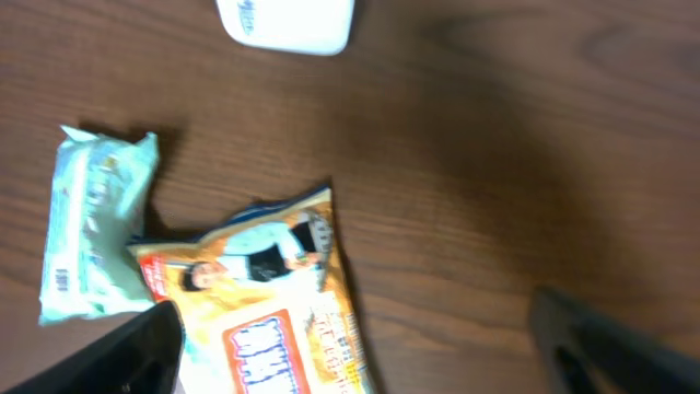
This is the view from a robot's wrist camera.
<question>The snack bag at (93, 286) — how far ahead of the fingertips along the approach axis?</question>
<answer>Roughly 3.6 inches</answer>
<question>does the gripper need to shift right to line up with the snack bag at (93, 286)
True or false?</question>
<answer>False</answer>
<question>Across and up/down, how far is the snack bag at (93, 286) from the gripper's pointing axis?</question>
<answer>5.8 inches to the left; 2.4 inches down</answer>
